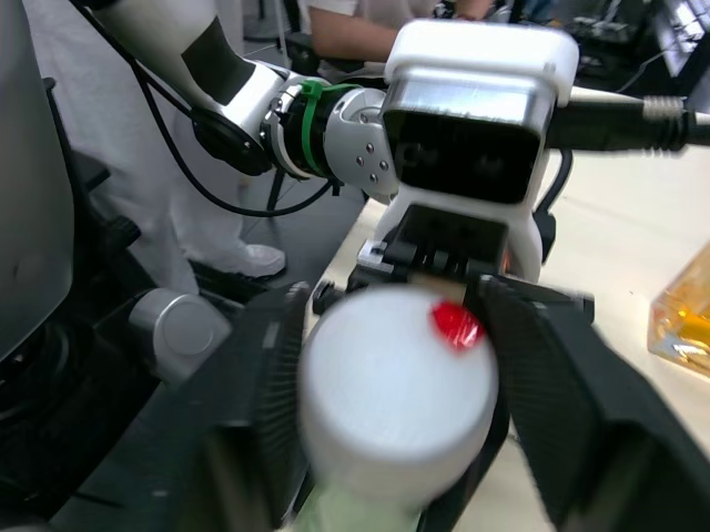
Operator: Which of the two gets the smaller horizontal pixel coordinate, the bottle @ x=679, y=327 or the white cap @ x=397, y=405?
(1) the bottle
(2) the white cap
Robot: (2)
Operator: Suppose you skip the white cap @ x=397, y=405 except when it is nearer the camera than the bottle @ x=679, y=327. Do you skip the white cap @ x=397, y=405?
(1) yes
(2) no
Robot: (2)
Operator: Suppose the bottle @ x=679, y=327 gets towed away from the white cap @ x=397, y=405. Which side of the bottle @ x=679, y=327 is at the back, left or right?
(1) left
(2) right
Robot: (1)
